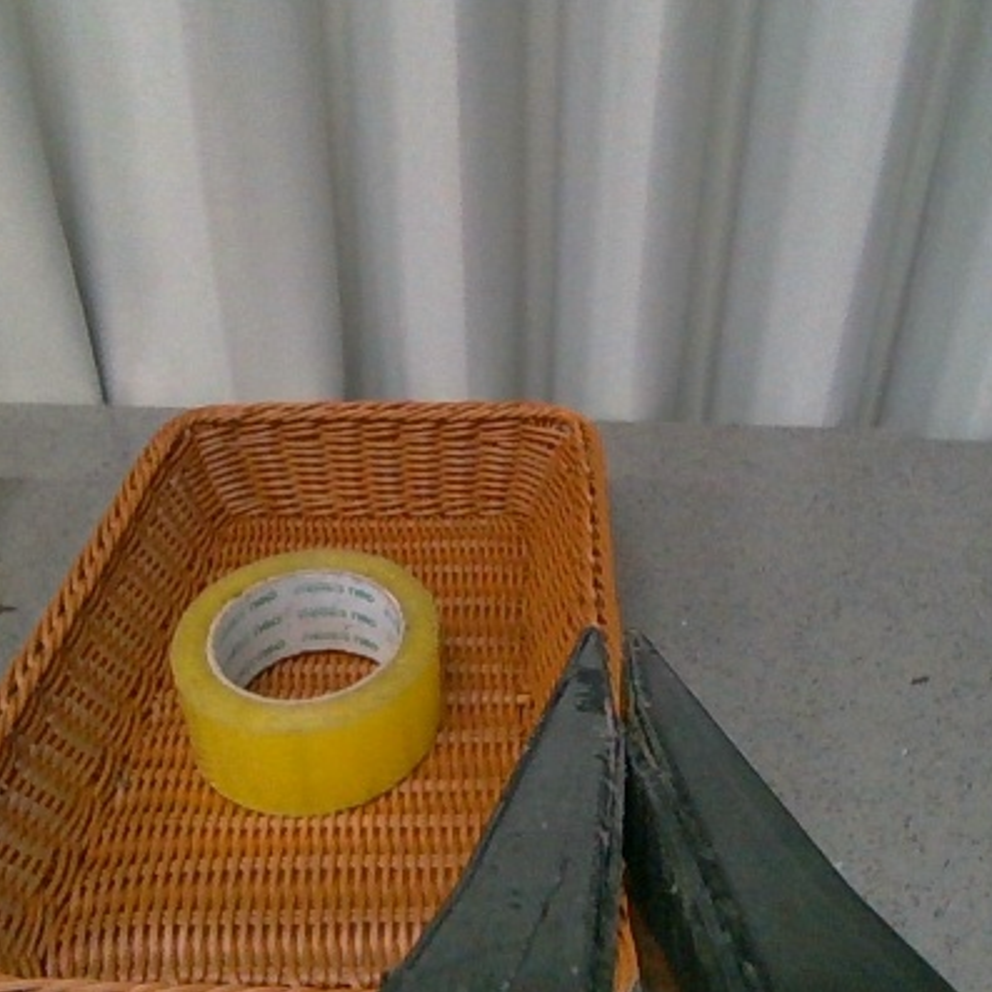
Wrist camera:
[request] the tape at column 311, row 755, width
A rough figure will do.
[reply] Roughly 10 cm
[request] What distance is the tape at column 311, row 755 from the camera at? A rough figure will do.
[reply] Roughly 38 cm
